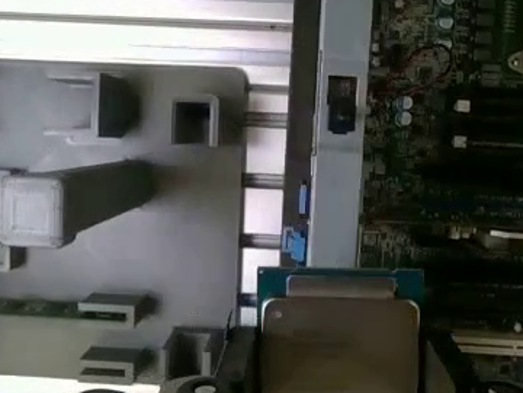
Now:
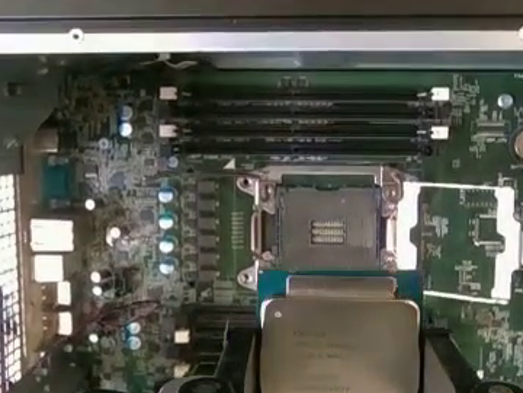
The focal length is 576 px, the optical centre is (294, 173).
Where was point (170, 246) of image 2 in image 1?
[449, 23]
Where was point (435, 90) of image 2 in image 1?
out of view
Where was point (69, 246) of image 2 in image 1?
hidden
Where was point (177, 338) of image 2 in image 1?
[458, 107]
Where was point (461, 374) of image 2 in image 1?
on the gripper
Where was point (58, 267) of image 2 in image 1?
hidden
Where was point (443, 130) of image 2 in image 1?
out of view
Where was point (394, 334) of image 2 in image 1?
moved
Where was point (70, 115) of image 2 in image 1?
out of view
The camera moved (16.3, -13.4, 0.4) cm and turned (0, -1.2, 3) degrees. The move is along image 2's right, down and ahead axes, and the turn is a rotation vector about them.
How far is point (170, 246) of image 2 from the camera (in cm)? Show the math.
In image 1: (449, 23)
Lens distortion: small
Corrected for the turn = (449, 23) rotated by (0, 1.2, -3) degrees = (454, 14)
Disparity in x = 454 - 170 = 284 px
Pixels from centre = 454 - 294 = 160 px
Depth = (focal length * move right - pixels from centre * move ahead) / disparity = (576 * 16.3 - 160 * 0.4) / 284 = (9388.8 - 64) / 284 = 9324.8 / 284 = 32.8 cm
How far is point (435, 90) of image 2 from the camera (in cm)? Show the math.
In image 1: out of view, so can't triangulate
Depth by eye ~ 30.6 cm
